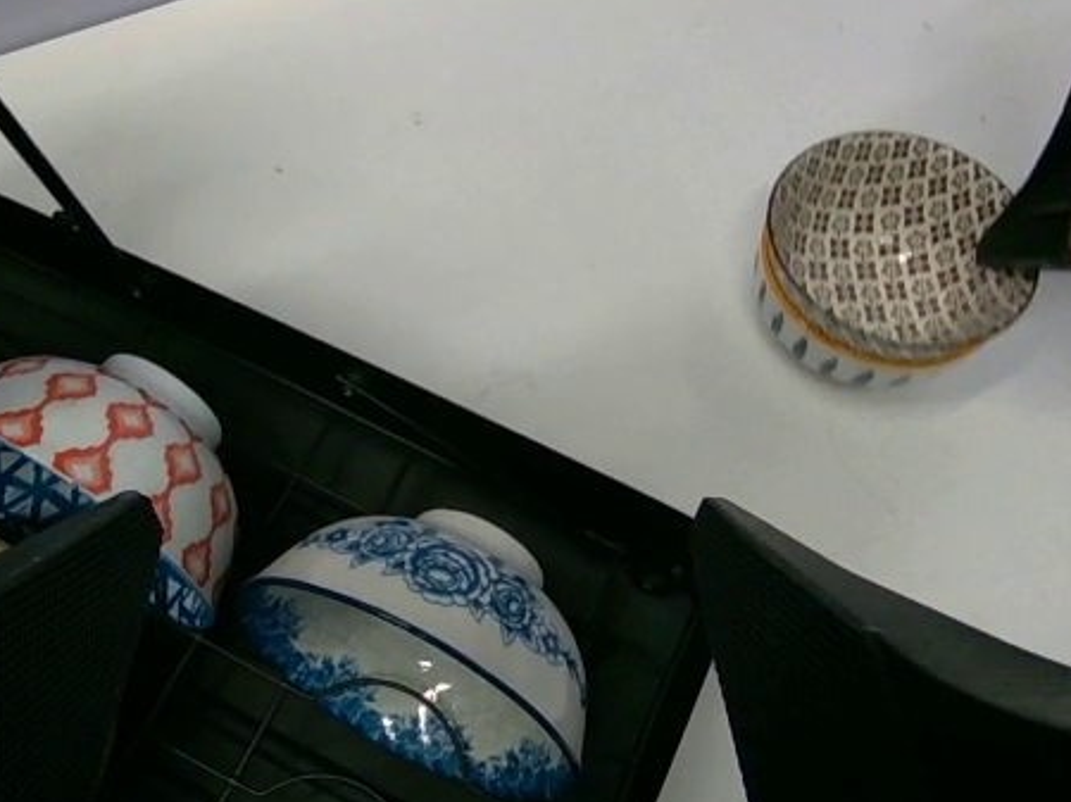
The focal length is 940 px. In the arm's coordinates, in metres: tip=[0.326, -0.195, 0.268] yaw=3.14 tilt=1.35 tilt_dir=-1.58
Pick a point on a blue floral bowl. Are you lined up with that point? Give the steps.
Blue floral bowl: pixel (422, 629)
Going straight down, the gripper lands at: (423, 649)
Error right in the picture ≈ 0.000 m
Error up in the picture ≈ 0.005 m
Picture right, in the arm's axes = (cos(yaw), sin(yaw)) = (cos(3.14), sin(3.14)) = (-1.000, 0.002)
Picture up, in the arm's axes = (-sin(yaw), cos(yaw)) = (-0.002, -1.000)
Move = error right × picture right + error up × picture up = 0.000 × (-1.000, 0.002) + 0.005 × (-0.002, -1.000) = (0.000, -0.005) m
New position = tip + move = (0.326, -0.195) + (0.000, -0.005) = (0.326, -0.200) m
Distance to move = √(0.000² + (-0.005)²) = 0.005 m
Lined up (within 0.02 m)? 0.005 < 0.02, so yes
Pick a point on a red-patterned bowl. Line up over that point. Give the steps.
Red-patterned bowl: pixel (41, 439)
Going straight down, the gripper lands at: (423, 649)
Error right in the picture ≈ -0.110 m
Error up in the picture ≈ 0.057 m
Picture right, in the arm's axes = (cos(yaw), sin(yaw)) = (cos(3.14), sin(3.14)) = (-1.000, 0.002)
Picture up, in the arm's axes = (-sin(yaw), cos(yaw)) = (-0.002, -1.000)
Move = error right × picture right + error up × picture up = -0.110 × (-1.000, 0.002) + 0.057 × (-0.002, -1.000) = (0.110, -0.057) m
New position = tip + move = (0.326, -0.195) + (0.110, -0.057) = (0.436, -0.252) m
Distance to move = √(0.110² + (-0.057)²) = 0.124 m
Already lined up (within 0.02 m)? 0.124 ≥ 0.02, so no
